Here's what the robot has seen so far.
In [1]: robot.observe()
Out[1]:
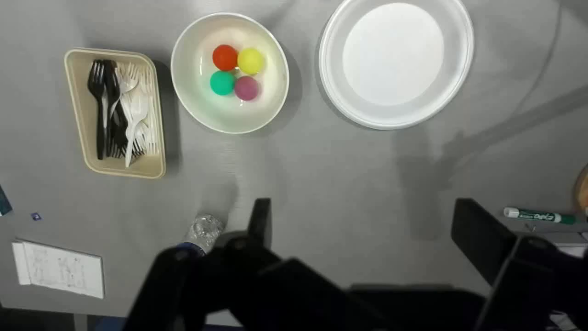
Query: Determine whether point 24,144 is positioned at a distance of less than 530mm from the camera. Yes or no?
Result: no
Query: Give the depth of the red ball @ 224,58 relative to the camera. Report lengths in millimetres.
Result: About 515mm.
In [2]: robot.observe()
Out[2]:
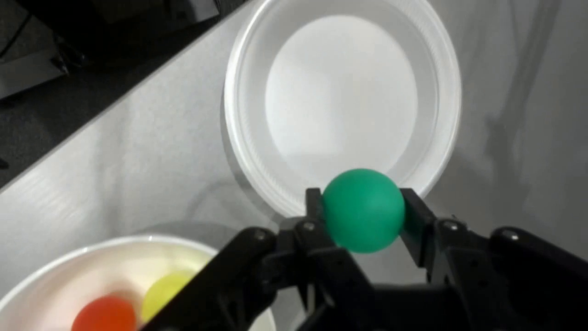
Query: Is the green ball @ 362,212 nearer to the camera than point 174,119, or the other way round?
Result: The green ball @ 362,212 is in front.
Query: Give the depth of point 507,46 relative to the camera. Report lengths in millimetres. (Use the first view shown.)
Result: Roughly 508mm from the viewpoint.
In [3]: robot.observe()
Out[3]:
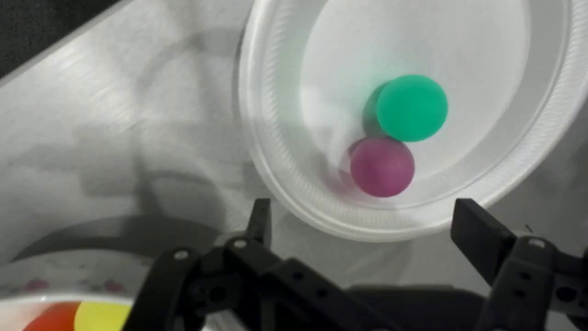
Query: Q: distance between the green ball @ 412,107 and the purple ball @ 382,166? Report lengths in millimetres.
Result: Around 39mm.
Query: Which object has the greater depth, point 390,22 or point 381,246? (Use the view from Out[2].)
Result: My answer is point 390,22.
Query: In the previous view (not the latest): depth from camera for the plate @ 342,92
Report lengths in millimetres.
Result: 308mm or so.
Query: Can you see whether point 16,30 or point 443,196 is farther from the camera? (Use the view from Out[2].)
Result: That would be point 16,30.
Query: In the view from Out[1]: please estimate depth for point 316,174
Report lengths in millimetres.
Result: Somewhere near 631mm.
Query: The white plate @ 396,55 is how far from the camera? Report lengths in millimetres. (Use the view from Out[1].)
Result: 527mm, roughly.
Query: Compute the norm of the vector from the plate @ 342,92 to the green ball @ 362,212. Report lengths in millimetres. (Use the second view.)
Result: ~189mm
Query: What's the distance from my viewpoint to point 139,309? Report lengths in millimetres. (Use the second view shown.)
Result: Around 257mm.
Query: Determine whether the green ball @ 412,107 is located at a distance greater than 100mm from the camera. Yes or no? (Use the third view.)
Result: yes
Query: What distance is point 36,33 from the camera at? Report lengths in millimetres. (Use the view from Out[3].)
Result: 793mm, roughly.
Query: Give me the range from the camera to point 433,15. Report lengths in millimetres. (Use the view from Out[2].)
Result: 304mm or so.
